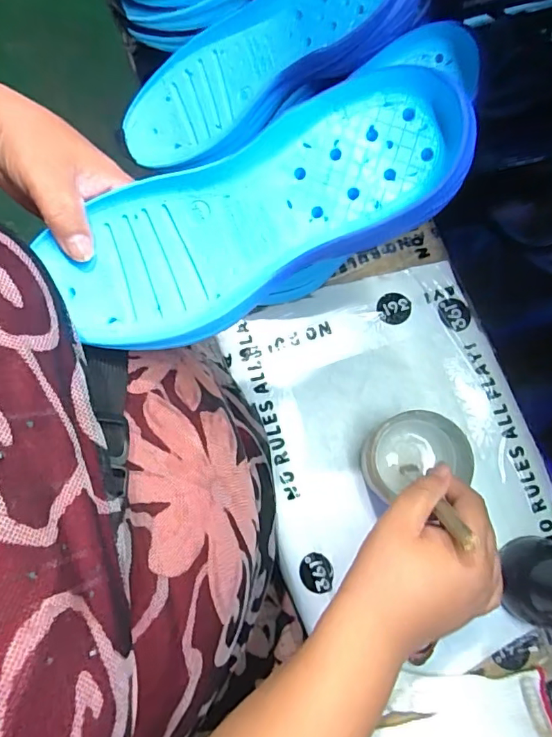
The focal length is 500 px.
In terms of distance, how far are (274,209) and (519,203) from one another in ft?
1.16

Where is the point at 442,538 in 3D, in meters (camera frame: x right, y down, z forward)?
(0.103, 0.105, 0.307)

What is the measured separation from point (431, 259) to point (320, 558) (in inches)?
12.09

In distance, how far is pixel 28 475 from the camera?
0.19 meters

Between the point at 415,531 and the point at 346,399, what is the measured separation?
0.17 meters

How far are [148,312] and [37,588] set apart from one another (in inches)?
6.38

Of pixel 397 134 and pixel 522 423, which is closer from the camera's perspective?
pixel 397 134

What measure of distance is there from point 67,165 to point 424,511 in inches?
12.07

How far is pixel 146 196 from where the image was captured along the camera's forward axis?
0.30 meters

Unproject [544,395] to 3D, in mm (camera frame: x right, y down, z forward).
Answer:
(281, 28, 519)

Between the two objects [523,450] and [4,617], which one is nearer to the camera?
[4,617]

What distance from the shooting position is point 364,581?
301 mm

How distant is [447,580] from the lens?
0.29m

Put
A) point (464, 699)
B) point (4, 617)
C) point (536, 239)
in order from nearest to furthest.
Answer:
1. point (4, 617)
2. point (464, 699)
3. point (536, 239)

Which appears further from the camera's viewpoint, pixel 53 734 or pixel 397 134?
pixel 397 134

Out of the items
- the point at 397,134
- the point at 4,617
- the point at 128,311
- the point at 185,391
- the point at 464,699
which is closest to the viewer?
the point at 4,617

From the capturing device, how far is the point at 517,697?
0.41m

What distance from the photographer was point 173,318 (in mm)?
290

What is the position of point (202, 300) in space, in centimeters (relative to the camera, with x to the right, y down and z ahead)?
(-4.3, -3.9, 28.9)

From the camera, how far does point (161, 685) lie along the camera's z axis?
10.57 inches

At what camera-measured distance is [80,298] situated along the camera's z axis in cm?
29.8

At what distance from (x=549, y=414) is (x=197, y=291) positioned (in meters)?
0.43

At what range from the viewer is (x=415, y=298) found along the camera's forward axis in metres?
0.48
